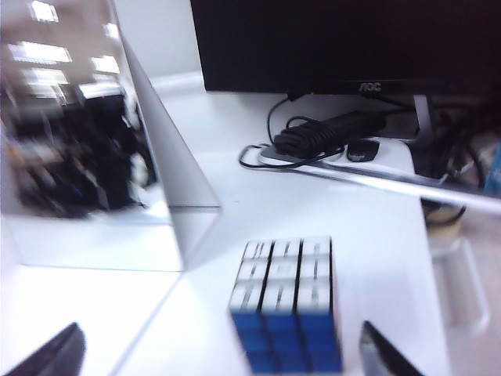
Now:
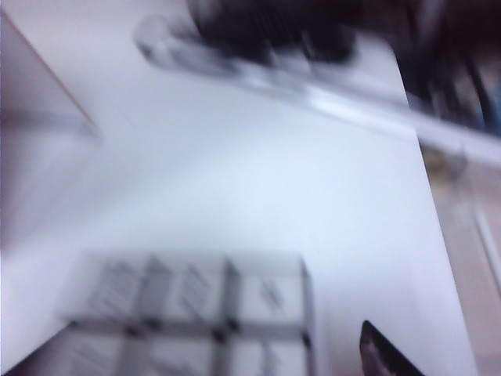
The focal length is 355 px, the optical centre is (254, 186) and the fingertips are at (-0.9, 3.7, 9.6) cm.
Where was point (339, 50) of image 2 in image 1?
[371, 154]
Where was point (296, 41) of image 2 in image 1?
[341, 150]
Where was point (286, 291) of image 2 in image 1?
[322, 245]
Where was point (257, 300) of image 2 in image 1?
[311, 248]
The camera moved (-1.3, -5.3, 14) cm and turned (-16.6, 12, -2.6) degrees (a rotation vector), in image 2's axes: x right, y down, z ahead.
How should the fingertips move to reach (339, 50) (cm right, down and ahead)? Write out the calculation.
Match in image 1: (371, 154)
Lens distortion: small
With the camera's turn undone = (371, 154) rotated by (16.6, -12, 2.6) degrees = (301, 52)
Shift in x = 301 - 339 = -38 px
Pixels from centre = 301 - 254 = 47 px
Depth = (focal length * move right - pixels from centre * move ahead) / shift = (355 * (-1.3) - 47 * 14) / (-38) = (-461.5 - 658) / (-38) = -1119.5 / (-38) = 29.5 cm
Right of the camera = (x - centre x) * depth / focal length = (339 - 254) * 29.5 / 355 = 7.1 cm
Down from the camera = (y - centre y) * depth / focal length = (50 - 186) * 29.5 / 355 = -11.3 cm
Offset = (right, down, depth) - fingertips = (7.1, -11.3, 29.5) - (-0.9, 3.7, 9.6) = (8.0, -15.0, 19.9) cm
Would the fingertips close on that exact spot? no
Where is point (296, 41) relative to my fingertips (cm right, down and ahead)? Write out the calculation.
Match in image 1: (341, 150)
Lens distortion: small
With the camera's turn undone = (341, 150) rotated by (16.6, -12, 2.6) degrees = (272, 45)
Shift in x = 272 - 296 = -24 px
Pixels from centre = 272 - 254 = 18 px
Depth = (focal length * move right - pixels from centre * move ahead) / shift = (355 * (-1.3) - 18 * 14) / (-24) = (-461.5 - 252) / (-24) = -713.5 / (-24) = 29.7 cm
Right of the camera = (x - centre x) * depth / focal length = (296 - 254) * 29.7 / 355 = 3.5 cm
Down from the camera = (y - centre y) * depth / focal length = (41 - 186) * 29.7 / 355 = -12.1 cm
Offset = (right, down, depth) - fingertips = (3.5, -12.1, 29.7) - (-0.9, 3.7, 9.6) = (4.4, -15.8, 20.1) cm
Would the fingertips close on that exact spot? no
